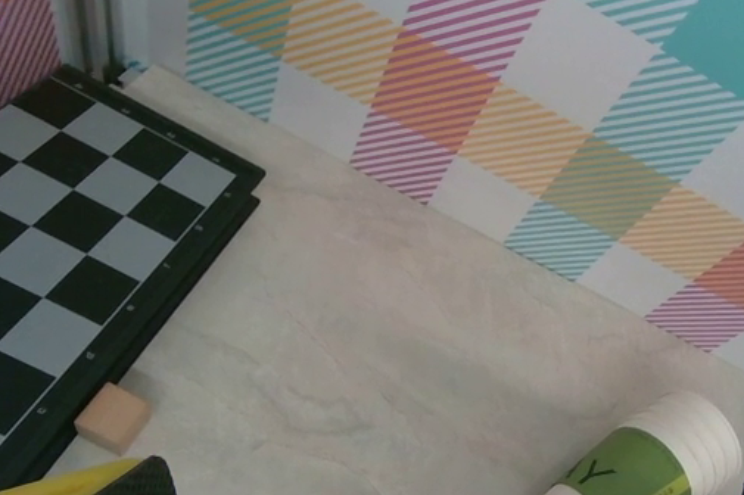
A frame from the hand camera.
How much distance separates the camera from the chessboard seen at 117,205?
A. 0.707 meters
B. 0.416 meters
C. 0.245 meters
B
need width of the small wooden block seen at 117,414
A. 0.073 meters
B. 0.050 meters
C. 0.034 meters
C
